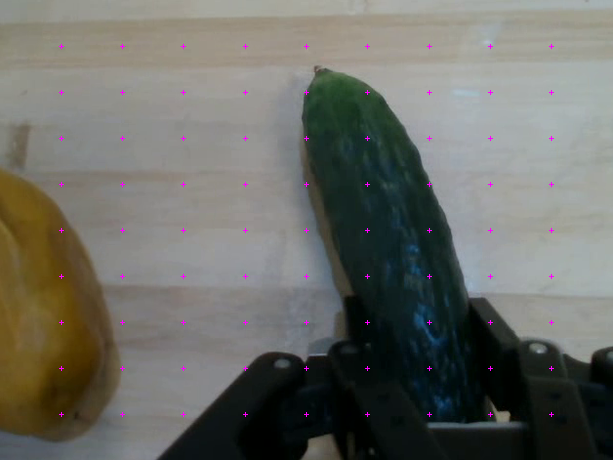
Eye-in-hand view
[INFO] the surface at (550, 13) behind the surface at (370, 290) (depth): 9 cm
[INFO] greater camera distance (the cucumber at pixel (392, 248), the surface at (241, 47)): the surface at (241, 47)
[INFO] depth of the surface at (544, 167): 24 cm
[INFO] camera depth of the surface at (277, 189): 25 cm
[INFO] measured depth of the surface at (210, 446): 10 cm
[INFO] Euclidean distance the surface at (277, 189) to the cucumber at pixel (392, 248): 9 cm
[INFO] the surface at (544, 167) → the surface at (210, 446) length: 19 cm
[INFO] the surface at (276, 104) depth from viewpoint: 26 cm
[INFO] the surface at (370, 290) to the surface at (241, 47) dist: 15 cm
